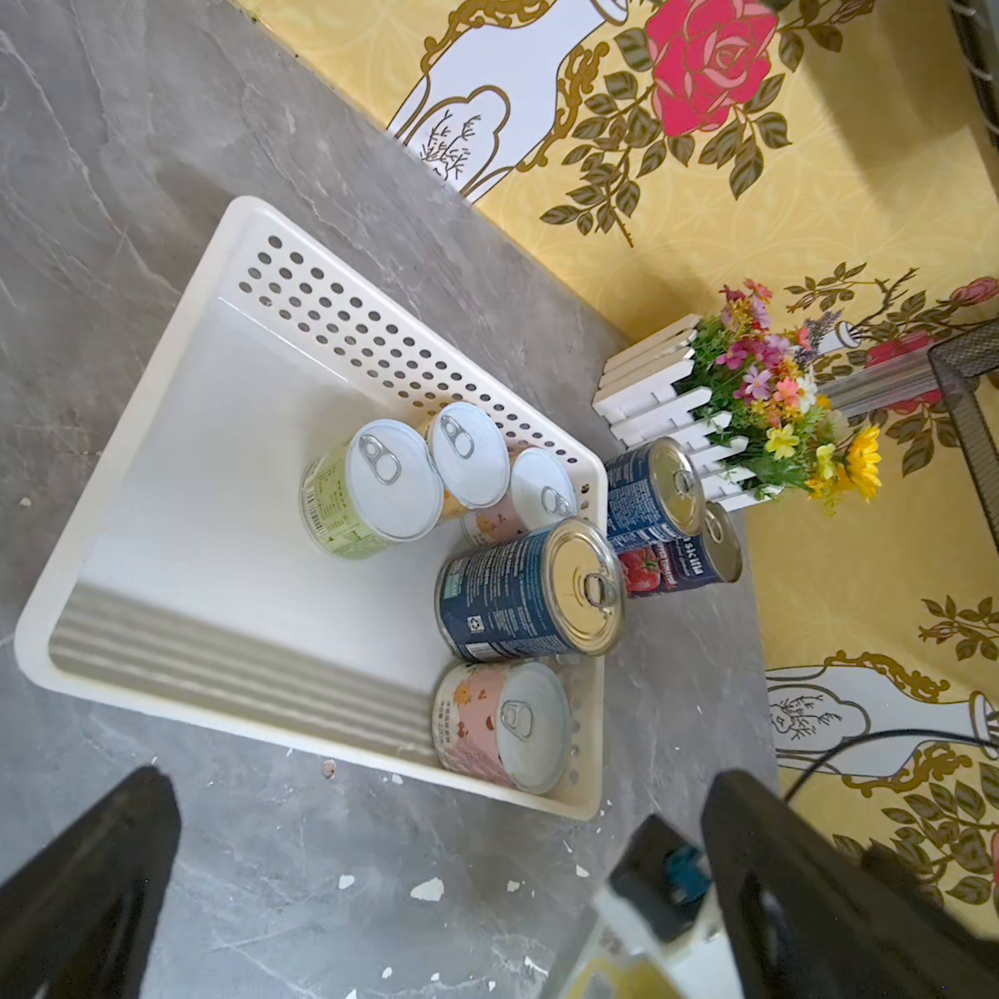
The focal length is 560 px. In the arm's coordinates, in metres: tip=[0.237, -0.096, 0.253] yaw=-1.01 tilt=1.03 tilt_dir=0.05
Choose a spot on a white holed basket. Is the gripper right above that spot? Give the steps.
White holed basket: pixel (191, 615)
Going straight down, the gripper lands at: (111, 751)
Offset right in the image ≈ 0.028 m
Offset up in the image ≈ 0.065 m
Image right, in the arm's axes = (cos(yaw), sin(yaw)) = (cos(-1.01), sin(-1.01)) = (0.532, -0.847)
Image up, in the arm's axes = (-sin(yaw), cos(yaw)) = (0.847, 0.532)
Move = offset right · image right + offset up · image up = 0.028 · (0.532, -0.847) + 0.065 · (0.847, 0.532) = (0.070, 0.011) m
New position = tip + move = (0.237, -0.096) + (0.070, 0.011) = (0.307, -0.085) m
Distance to move = √(0.070² + 0.011²) = 0.071 m
Lined up (within 0.02 m)? 0.071 ≥ 0.02, so no
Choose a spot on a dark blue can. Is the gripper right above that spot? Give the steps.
Dark blue can: pixel (657, 494)
Going straight down, the gripper lands at: (111, 751)
Offset right in the image ≈ 0.356 m
Offset up in the image ≈ 0.178 m
Image right, in the arm's axes = (cos(yaw), sin(yaw)) = (cos(-1.01), sin(-1.01)) = (0.532, -0.847)
Image up, in the arm's axes = (-sin(yaw), cos(yaw)) = (0.847, 0.532)
Move = offset right · image right + offset up · image up = 0.356 · (0.532, -0.847) + 0.178 · (0.847, 0.532) = (0.340, -0.207) m
New position = tip + move = (0.237, -0.096) + (0.340, -0.207) = (0.577, -0.303) m
Distance to move = √(0.340² + (-0.207)²) = 0.398 m
Lined up (within 0.02 m)? 0.398 ≥ 0.02, so no
